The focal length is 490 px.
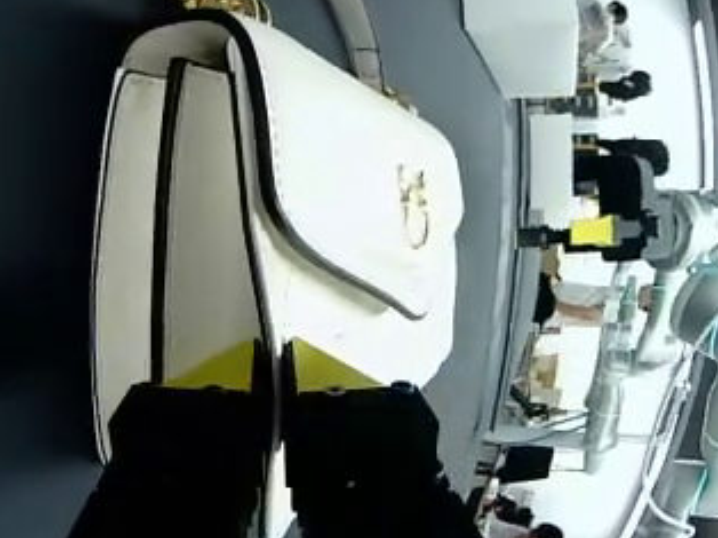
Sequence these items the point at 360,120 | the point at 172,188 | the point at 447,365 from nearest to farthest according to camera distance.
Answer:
the point at 172,188 < the point at 360,120 < the point at 447,365

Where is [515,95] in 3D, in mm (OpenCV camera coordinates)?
(285, -289, 784)

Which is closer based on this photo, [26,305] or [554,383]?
[26,305]

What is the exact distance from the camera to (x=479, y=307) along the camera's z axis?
706mm

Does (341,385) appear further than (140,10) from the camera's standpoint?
No

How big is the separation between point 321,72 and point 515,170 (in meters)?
1.060

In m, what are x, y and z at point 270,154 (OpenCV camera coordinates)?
(-0.019, -0.025, 0.104)

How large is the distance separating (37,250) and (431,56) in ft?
1.280

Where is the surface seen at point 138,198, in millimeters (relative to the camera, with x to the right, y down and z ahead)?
(-62, -19, 126)

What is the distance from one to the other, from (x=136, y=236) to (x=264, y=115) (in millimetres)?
55

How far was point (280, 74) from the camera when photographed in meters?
0.110

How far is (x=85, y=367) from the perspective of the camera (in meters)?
0.126

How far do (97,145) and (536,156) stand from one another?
1684mm

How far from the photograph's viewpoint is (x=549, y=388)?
464.2cm

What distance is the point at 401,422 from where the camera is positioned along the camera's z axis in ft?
0.284

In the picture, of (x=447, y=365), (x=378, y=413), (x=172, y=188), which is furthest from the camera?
(x=447, y=365)

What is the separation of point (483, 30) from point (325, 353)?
0.541 m

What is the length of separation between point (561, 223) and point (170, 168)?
170.7 cm

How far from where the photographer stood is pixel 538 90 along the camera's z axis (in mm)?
747

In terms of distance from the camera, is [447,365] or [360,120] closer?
[360,120]

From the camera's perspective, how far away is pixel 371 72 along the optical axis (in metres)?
0.264

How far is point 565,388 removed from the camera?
4.583m

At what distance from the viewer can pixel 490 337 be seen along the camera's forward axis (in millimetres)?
856
